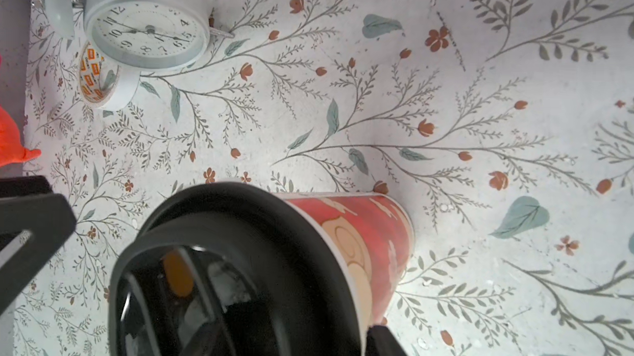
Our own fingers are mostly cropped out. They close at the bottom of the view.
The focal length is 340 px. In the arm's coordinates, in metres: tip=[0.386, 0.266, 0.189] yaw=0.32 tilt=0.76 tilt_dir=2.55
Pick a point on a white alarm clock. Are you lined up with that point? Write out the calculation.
White alarm clock: pixel (148, 27)
Going straight down, the gripper lands at: (296, 346)
Offset right in the image ≈ -0.212 m
Offset up in the image ≈ 0.176 m
Image right, in the arm's axes = (cos(yaw), sin(yaw)) = (cos(0.32), sin(0.32)) = (0.949, 0.315)
Image up, in the arm's axes = (-sin(yaw), cos(yaw)) = (-0.315, 0.949)
Move = offset right · image right + offset up · image up = -0.212 · (0.949, 0.315) + 0.176 · (-0.315, 0.949) = (-0.257, 0.100) m
Goal = tip + move = (0.386, 0.266) + (-0.257, 0.100) = (0.129, 0.366) m
Distance to move = √((-0.257)² + 0.100²) = 0.276 m
Lined up (within 0.02 m)? 0.276 ≥ 0.02, so no
